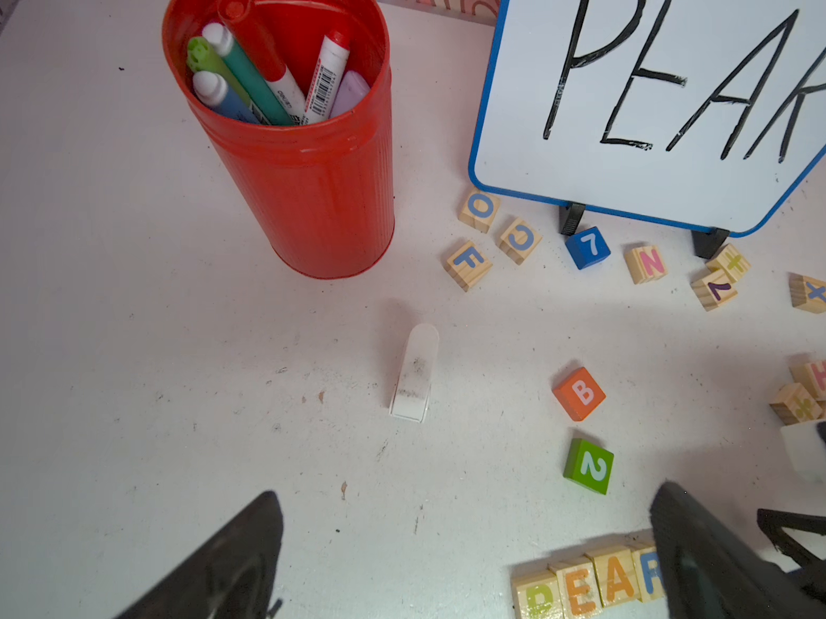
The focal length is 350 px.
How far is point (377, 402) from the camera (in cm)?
27.1
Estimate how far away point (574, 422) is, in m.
0.293
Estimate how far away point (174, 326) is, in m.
0.262
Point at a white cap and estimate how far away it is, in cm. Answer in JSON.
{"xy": [209, 82], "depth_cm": 17.3}
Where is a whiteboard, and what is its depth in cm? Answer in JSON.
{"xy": [664, 111], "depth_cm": 28.5}
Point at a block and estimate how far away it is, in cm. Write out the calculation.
Location: (579, 392)
Edges: (563, 407), (595, 383)
Size in pixels = sqrt((595 - 563)^2 + (407 - 383)^2) = 40 px
Real size: about 3.3 cm
Distance from the camera = focal length * real size / size in pixels = 350 * 3.3 / 40 = 28.9 cm
